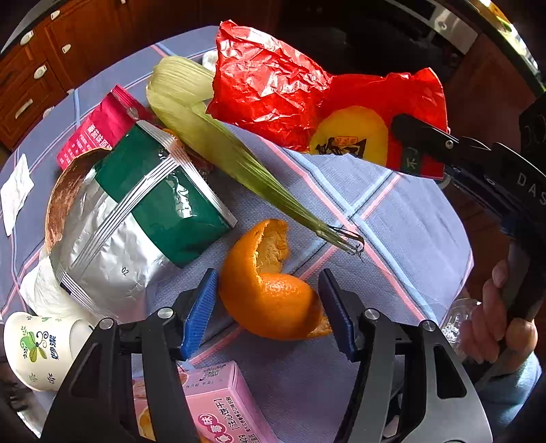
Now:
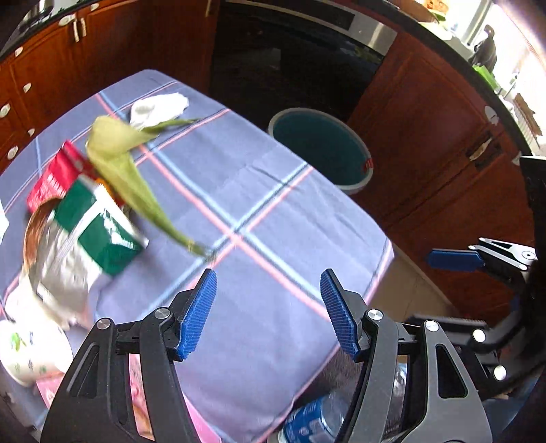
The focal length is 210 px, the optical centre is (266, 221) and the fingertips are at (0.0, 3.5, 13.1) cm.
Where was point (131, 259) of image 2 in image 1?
[211, 242]
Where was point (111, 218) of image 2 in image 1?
[187, 182]
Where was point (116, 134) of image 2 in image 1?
[190, 76]
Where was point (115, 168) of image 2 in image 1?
[190, 117]
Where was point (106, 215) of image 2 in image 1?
[181, 177]
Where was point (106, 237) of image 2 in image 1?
[178, 209]
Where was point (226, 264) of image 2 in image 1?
[338, 258]
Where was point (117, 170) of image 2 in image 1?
[193, 119]
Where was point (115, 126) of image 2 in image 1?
[191, 67]
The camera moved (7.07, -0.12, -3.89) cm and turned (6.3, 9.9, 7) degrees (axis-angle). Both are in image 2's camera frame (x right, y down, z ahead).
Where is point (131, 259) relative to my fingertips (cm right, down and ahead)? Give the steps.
Same point in image 1: (211, 242)
Lens distortion: too large to triangulate
Estimated depth ≈ 16.7 cm
Right of the camera ≈ -12.8 cm
Down from the camera ≈ 3.5 cm
From the fingertips = (right, down, depth) − fingertips = (-12.8, 3.5, 16.7) − (0.0, 3.5, 13.1) = (-12.8, 0.0, 3.6) cm
Between the fingers? no
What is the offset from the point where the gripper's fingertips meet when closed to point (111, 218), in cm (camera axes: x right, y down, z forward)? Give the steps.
Same point in image 1: (187, 182)
Lens distortion: too large to triangulate
Estimated depth ≈ 15.4 cm
Right of the camera ≈ -14.2 cm
Down from the camera ≈ -0.3 cm
From the fingertips = (right, down, depth) − fingertips = (-14.2, -0.3, 15.4) − (0.0, 3.5, 13.1) = (-14.2, -3.8, 2.3) cm
Between the fingers? no
